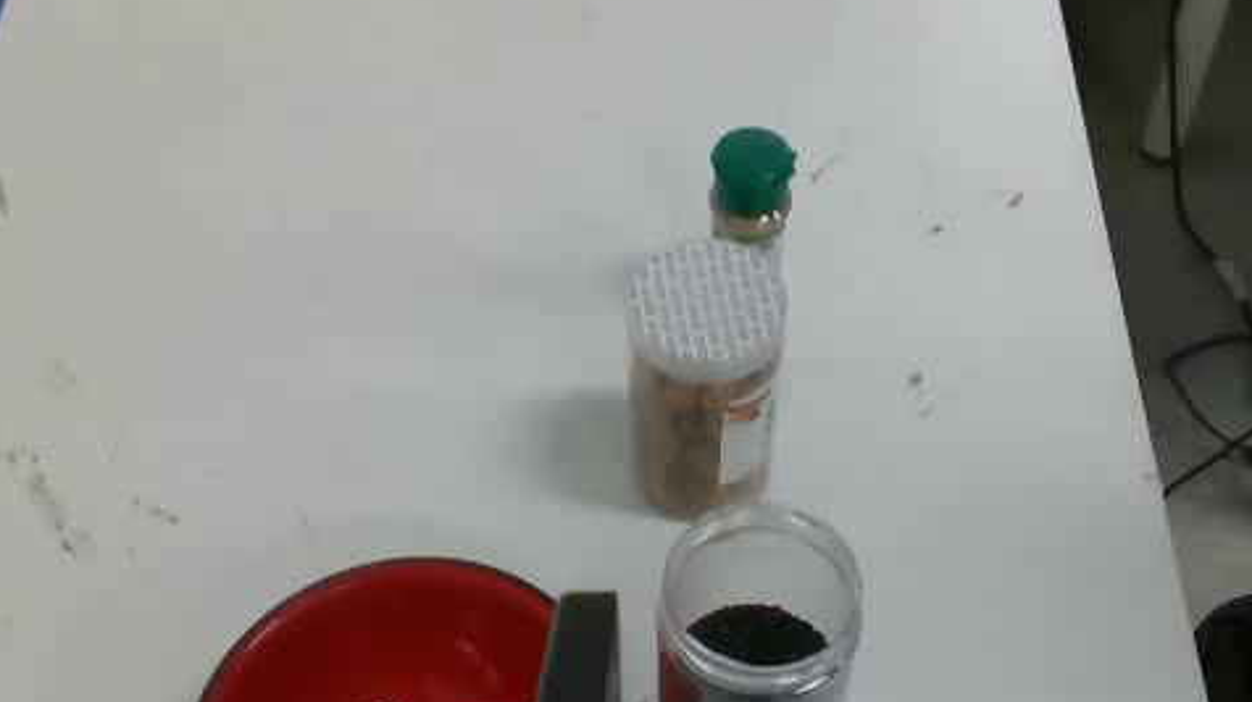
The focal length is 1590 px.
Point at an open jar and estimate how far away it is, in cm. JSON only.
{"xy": [756, 682], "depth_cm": 47.1}
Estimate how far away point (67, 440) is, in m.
0.729
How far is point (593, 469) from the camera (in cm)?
72.7
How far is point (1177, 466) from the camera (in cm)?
140.9
